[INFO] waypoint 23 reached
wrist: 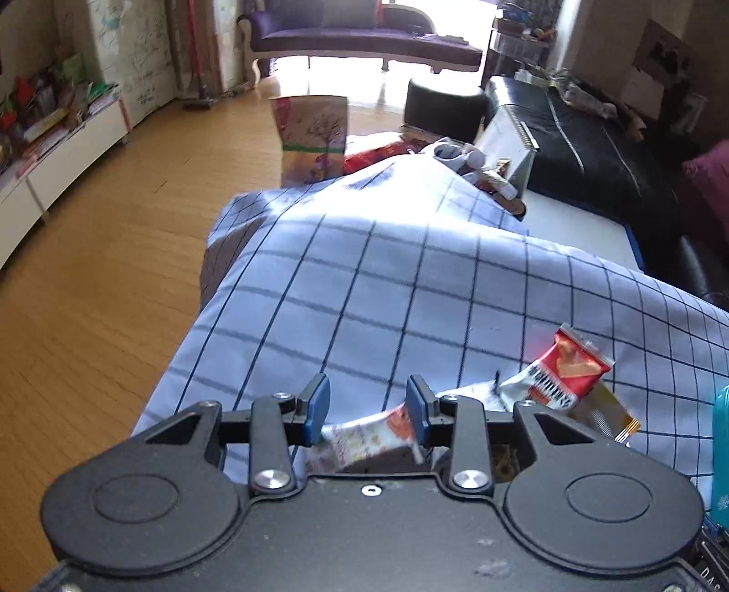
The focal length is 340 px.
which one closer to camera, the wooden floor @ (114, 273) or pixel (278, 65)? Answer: It looks like the wooden floor @ (114, 273) is nearer.
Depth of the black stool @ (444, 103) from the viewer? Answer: 129.5 centimetres, roughly.
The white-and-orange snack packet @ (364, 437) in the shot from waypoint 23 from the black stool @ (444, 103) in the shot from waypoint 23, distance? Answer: About 149.4 centimetres.
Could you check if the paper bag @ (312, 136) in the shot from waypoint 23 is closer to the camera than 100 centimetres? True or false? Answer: True.
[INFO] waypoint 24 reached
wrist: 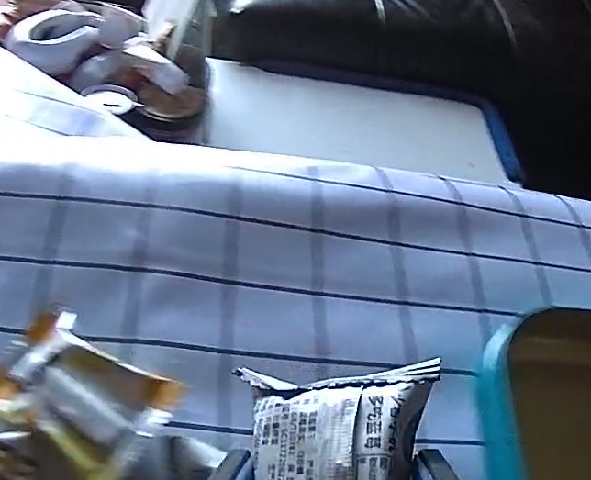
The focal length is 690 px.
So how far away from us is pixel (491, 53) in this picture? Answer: 109.4 centimetres.
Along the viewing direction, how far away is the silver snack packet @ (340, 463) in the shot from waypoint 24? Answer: 12.8 centimetres.
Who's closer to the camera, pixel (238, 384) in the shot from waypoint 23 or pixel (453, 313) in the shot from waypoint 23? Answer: I'd say pixel (238, 384) in the shot from waypoint 23.
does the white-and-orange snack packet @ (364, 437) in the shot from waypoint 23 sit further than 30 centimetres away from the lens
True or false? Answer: False.
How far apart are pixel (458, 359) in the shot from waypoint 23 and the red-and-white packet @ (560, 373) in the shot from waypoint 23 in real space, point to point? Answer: Estimated: 6.8 centimetres.
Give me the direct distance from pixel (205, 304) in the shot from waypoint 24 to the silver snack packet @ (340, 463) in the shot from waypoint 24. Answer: They're about 17.3 centimetres apart.
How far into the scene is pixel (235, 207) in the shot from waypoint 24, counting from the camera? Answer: About 32.6 centimetres from the camera.
